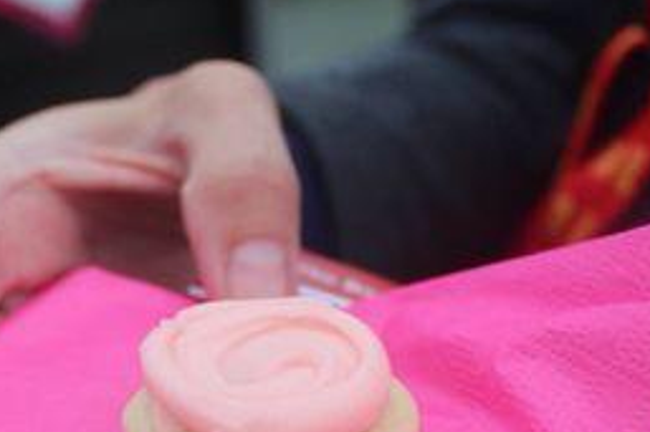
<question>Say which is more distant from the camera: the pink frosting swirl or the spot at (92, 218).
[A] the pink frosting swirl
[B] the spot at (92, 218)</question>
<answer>B</answer>
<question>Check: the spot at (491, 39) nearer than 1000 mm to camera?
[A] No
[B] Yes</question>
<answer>B</answer>
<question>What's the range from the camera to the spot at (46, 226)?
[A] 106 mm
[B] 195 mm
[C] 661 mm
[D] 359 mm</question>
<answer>D</answer>
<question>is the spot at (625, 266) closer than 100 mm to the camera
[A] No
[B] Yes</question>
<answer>A</answer>
